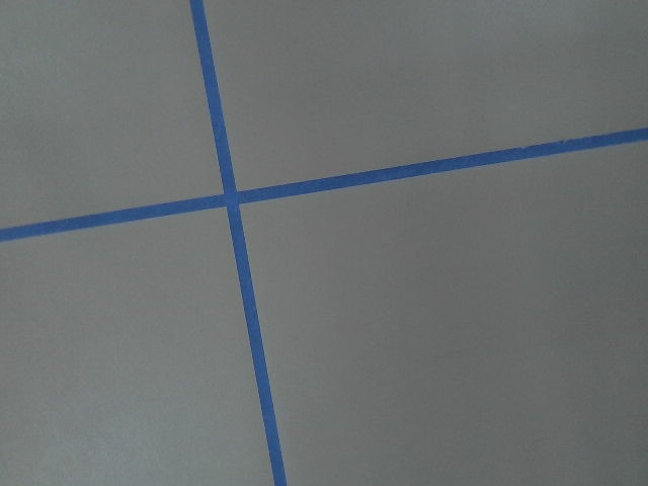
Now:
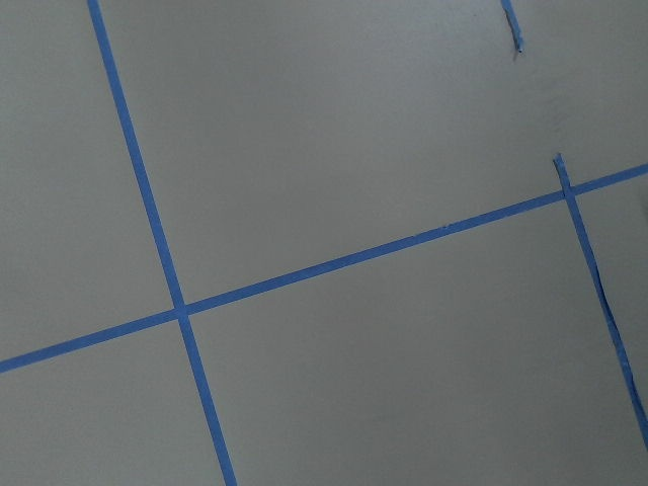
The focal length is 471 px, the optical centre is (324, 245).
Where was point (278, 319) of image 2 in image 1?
[343, 224]
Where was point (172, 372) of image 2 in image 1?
[214, 265]
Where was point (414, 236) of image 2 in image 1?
[522, 149]
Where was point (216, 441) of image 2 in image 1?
[253, 349]
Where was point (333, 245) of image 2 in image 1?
[422, 145]
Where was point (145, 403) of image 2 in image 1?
[179, 295]
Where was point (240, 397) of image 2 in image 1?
[287, 305]
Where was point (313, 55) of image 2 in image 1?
out of view
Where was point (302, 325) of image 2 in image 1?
[369, 235]
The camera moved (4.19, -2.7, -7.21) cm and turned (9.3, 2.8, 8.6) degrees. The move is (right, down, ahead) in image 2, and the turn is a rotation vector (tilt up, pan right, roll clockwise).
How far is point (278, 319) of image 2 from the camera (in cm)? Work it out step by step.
Same point in image 1: (343, 224)
Lens distortion: small
Corrected for the turn = (343, 224) rotated by (-9.3, -2.8, -8.6) degrees = (322, 300)
Shift in x = 322 − 278 = 44 px
Pixels from centre = 322 − 324 = -2 px
Depth = (focal length × move right − pixels from centre × move ahead) / shift = (471 × 4.19 − (-2) × (-7.21)) / 44 = (1973.49 − 14.42) / 44 = 1959.07 / 44 = 44.5 cm
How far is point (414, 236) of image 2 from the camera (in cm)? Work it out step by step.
Same point in image 1: (522, 149)
Lens distortion: small
Corrected for the turn = (522, 149) rotated by (-9.3, -2.8, -8.6) degrees = (481, 202)
Shift in x = 481 − 414 = 67 px
Pixels from centre = 481 − 324 = 157 px
Depth = (focal length × move right − pixels from centre × move ahead) / shift = (471 × 4.19 − 157 × (-7.21)) / 67 = (1973.49 − (-1131.97)) / 67 = 3105.46 / 67 = 46.4 cm
